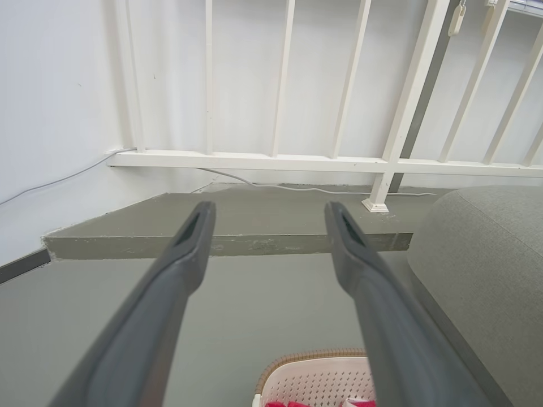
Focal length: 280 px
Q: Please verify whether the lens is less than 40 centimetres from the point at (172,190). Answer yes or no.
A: No.
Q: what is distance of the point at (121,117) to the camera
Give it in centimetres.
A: The point at (121,117) sits about 70.9 centimetres away.
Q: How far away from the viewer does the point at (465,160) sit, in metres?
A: 1.052 metres, roughly.
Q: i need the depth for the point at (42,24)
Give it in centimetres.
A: 49.7 centimetres from the camera.
